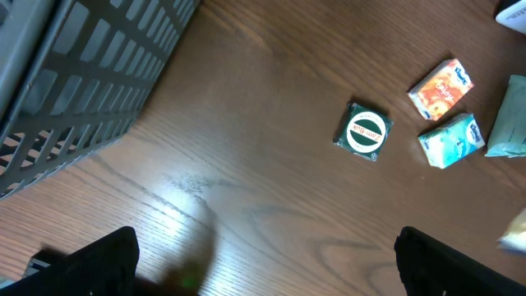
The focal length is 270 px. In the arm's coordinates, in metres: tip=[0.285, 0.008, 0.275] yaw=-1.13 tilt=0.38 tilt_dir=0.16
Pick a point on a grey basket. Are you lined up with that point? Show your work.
Grey basket: at (95, 61)
Where the gripper would land: (241, 154)
Gap right in the image ≈ -0.099 m
Gap up in the image ≈ 0.082 m
Image right, in the arm's axes = (cos(yaw), sin(yaw)) = (cos(-1.13), sin(-1.13)) = (0.427, -0.904)
Image up, in the arm's axes = (-sin(yaw), cos(yaw)) = (0.904, 0.427)
Move = gap right * image right + gap up * image up = -0.099 * (0.427, -0.904) + 0.082 * (0.904, 0.427) = (0.032, 0.125) m
Target = tip + move = (0.285, 0.008) + (0.032, 0.125) = (0.317, 0.133) m
Length of the move = sqrt(0.032^2 + 0.125^2) = 0.129 m
Lined up (within 0.02 m)? 0.129 >= 0.02, so no
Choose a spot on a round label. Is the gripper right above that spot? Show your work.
Round label: at (366, 127)
Where the gripper would land: (241, 154)
Gap right in the image ≈ 0.168 m
Gap up in the image ≈ 0.040 m
Image right, in the arm's axes = (cos(yaw), sin(yaw)) = (cos(-1.13), sin(-1.13)) = (0.427, -0.904)
Image up, in the arm's axes = (-sin(yaw), cos(yaw)) = (0.904, 0.427)
Move = gap right * image right + gap up * image up = 0.168 * (0.427, -0.904) + 0.040 * (0.904, 0.427) = (0.108, -0.135) m
Target = tip + move = (0.285, 0.008) + (0.108, -0.135) = (0.393, -0.127) m
Length of the move = sqrt(0.108^2 + (-0.135)^2) = 0.173 m
Lined up (within 0.02 m)? 0.173 >= 0.02, so no
